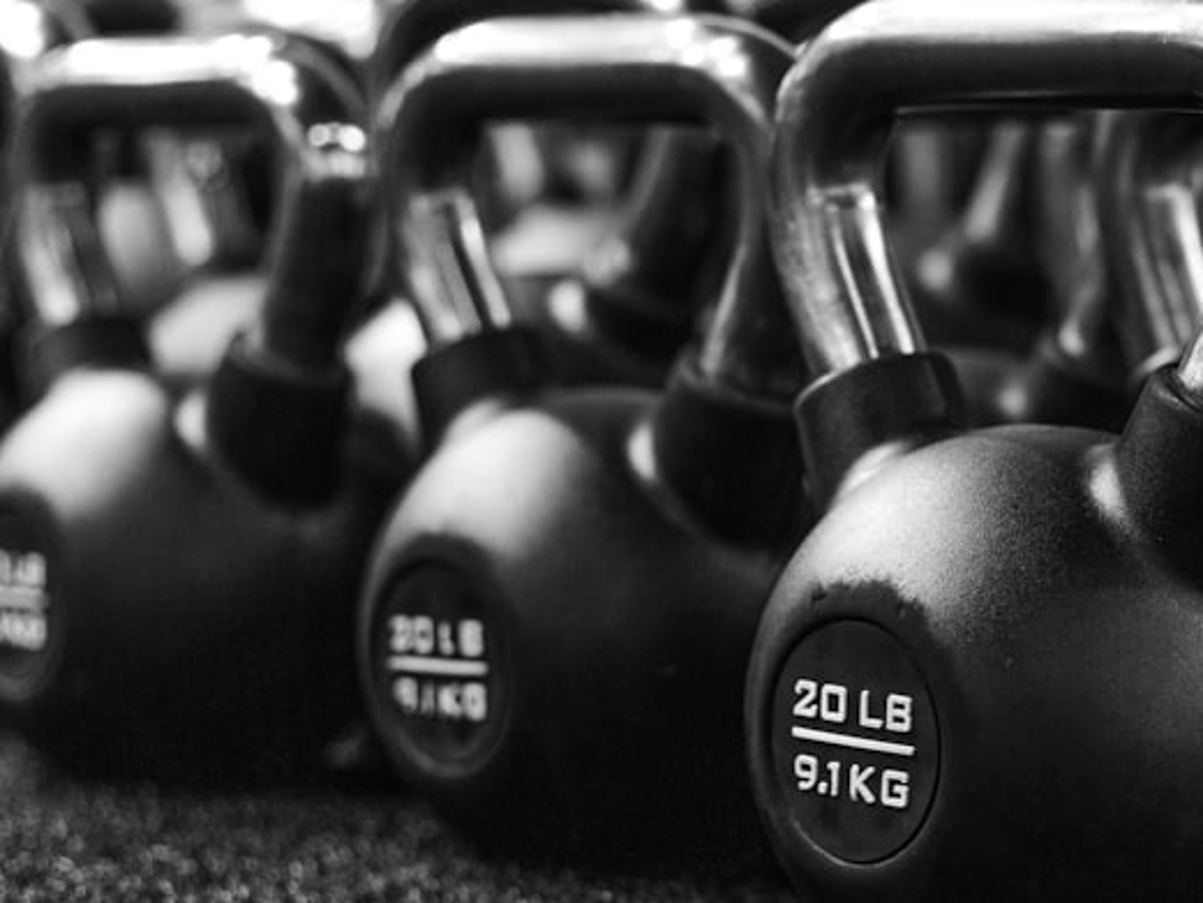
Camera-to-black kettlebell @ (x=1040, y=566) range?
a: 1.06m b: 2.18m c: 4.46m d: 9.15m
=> a
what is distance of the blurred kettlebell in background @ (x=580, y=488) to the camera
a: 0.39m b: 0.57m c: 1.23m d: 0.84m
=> c
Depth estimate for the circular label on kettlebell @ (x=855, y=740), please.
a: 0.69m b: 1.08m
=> b
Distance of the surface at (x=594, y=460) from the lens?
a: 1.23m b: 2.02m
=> a
